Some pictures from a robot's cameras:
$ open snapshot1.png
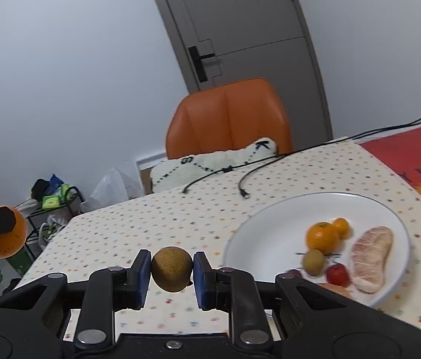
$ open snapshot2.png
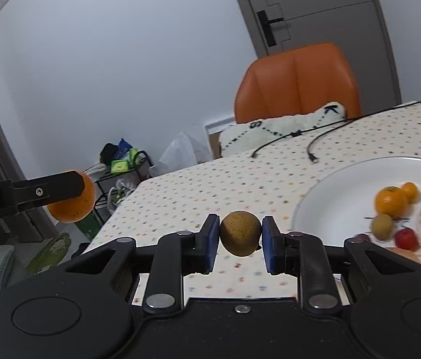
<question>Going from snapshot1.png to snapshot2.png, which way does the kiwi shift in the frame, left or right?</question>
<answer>Right.</answer>
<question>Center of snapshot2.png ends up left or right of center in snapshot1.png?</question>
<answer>Left.</answer>
